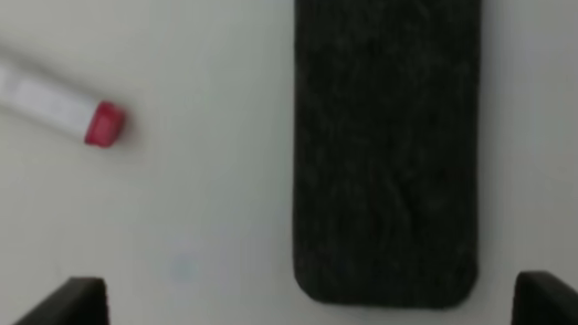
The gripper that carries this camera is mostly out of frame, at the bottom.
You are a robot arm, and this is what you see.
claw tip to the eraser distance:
7.9 cm.
